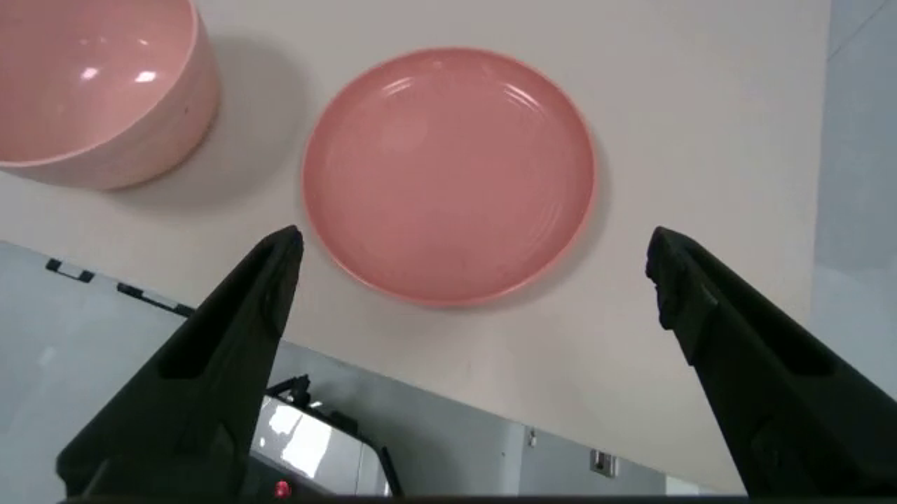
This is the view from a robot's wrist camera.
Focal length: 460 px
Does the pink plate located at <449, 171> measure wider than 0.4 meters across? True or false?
False.

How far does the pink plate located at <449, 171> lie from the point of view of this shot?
Roughly 11 inches.

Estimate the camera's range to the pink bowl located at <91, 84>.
Roughly 12 inches.

